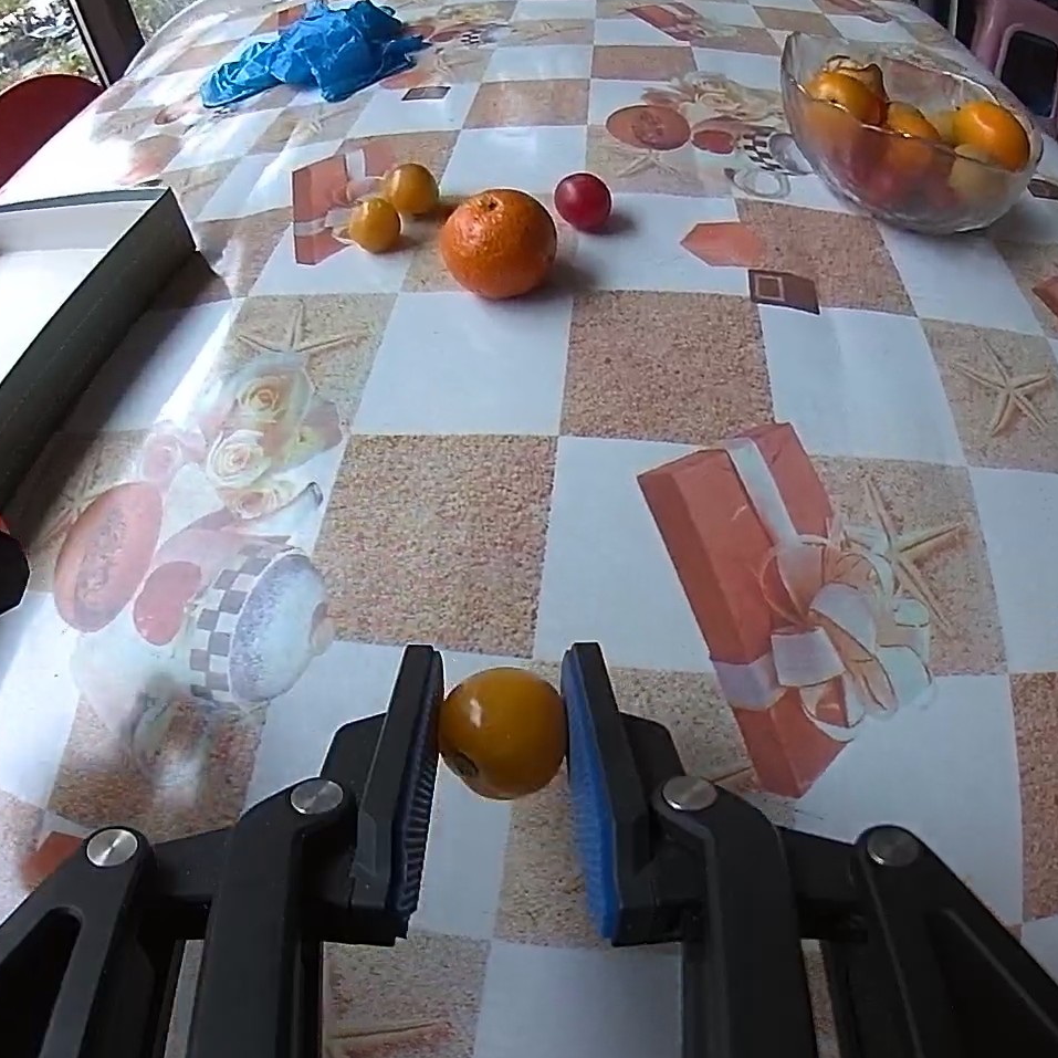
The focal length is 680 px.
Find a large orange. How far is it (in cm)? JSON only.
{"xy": [499, 242], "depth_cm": 20.9}
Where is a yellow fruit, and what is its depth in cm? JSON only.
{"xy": [504, 732], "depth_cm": 10.8}
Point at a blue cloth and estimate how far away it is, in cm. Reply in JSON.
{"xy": [338, 53], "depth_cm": 35.2}
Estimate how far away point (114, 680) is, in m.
0.168
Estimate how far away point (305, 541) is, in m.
0.187
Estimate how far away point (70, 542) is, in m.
0.197
